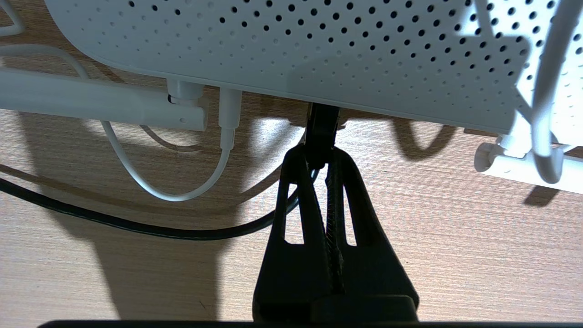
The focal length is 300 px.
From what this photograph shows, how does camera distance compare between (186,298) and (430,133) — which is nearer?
(430,133)

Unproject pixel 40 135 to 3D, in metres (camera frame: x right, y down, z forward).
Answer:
(-0.125, -0.016, 0.145)

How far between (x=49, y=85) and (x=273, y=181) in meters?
0.100

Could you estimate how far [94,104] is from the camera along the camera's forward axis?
0.106 metres

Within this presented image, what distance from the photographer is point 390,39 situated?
0.277ft

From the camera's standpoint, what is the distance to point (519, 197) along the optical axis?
0.524ft

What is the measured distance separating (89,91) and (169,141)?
4.6cm

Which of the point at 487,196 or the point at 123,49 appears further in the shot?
the point at 487,196

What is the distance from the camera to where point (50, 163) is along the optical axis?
15.4cm

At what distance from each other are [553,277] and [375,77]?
20.4 centimetres

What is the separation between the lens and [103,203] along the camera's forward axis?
6.62 inches

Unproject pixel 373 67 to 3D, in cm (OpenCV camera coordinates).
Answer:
(2.5, -3.1, 8.9)

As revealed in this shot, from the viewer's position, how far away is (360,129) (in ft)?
0.460

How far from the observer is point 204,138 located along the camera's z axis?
0.145m

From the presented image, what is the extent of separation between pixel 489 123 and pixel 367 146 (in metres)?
0.054

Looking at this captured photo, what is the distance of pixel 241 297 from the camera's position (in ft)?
0.700
